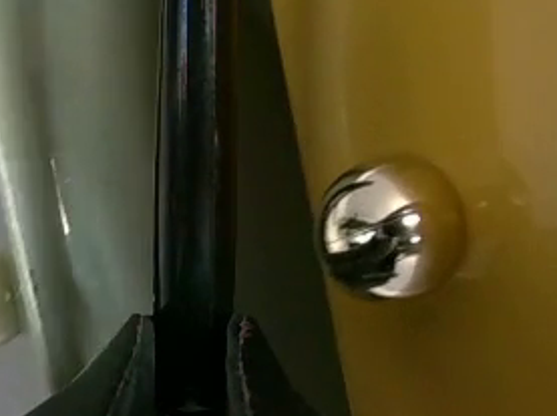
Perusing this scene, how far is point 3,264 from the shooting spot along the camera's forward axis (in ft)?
0.550

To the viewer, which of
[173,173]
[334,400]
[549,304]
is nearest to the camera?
[549,304]

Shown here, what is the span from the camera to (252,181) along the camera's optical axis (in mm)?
150

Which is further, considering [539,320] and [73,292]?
[73,292]

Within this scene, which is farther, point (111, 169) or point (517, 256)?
point (111, 169)

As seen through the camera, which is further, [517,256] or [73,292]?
[73,292]

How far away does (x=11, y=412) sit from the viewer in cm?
22.5

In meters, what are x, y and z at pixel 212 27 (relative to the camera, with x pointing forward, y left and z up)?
(0.134, 0.011, 0.030)

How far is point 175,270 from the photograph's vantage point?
0.131 meters

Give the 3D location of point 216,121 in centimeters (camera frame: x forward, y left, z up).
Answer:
(13.3, 1.1, 1.4)

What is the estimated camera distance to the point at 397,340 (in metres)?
0.138

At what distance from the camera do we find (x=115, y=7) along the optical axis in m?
0.138

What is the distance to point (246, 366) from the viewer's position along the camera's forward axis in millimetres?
114

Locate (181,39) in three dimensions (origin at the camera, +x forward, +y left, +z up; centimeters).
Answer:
(13.3, 1.6, 2.8)

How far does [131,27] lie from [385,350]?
0.239 ft

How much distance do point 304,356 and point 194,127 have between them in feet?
0.168

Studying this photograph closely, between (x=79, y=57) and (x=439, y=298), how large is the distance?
0.075 metres

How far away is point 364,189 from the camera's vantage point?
0.396 feet

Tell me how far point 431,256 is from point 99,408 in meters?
0.053

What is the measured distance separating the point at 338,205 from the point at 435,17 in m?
0.031

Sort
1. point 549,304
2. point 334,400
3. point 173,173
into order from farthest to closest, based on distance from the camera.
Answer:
point 334,400
point 173,173
point 549,304

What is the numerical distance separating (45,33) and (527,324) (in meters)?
0.093

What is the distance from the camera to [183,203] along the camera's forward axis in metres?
0.132
